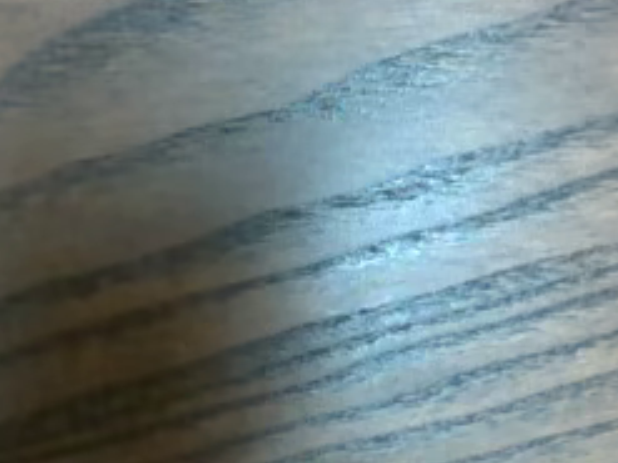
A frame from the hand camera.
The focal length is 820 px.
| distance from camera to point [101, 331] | 12.1 cm |
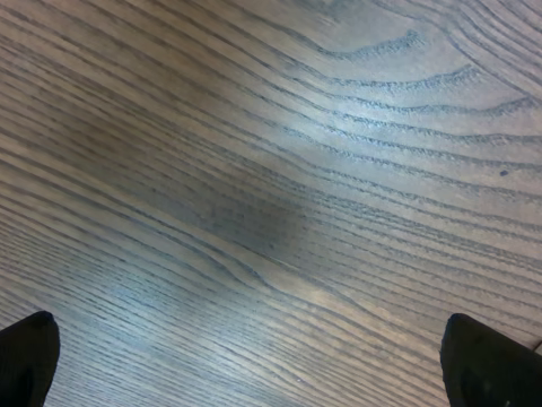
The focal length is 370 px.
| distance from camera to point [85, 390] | 19.6 cm |
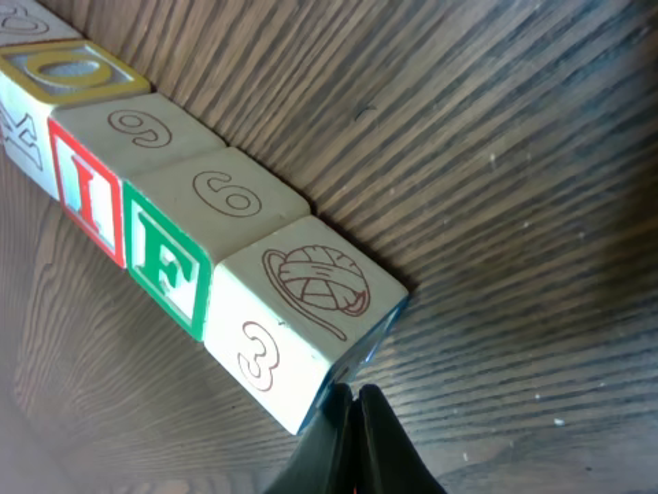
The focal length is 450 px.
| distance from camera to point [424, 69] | 7.9 cm |
